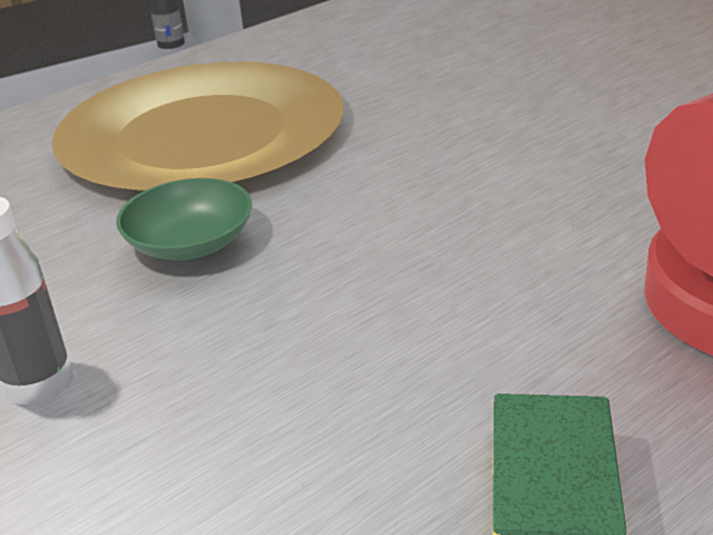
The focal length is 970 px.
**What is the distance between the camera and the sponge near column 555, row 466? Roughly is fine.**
0.47 meters.

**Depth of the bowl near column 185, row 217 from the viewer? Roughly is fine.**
0.74 meters.

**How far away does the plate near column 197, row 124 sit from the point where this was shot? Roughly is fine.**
0.88 meters.

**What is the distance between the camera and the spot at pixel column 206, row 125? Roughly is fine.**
0.87 meters.

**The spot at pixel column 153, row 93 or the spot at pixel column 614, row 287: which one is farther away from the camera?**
The spot at pixel column 153, row 93.

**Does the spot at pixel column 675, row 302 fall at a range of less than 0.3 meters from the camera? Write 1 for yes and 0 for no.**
0

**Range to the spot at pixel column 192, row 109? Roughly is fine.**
0.90 meters.

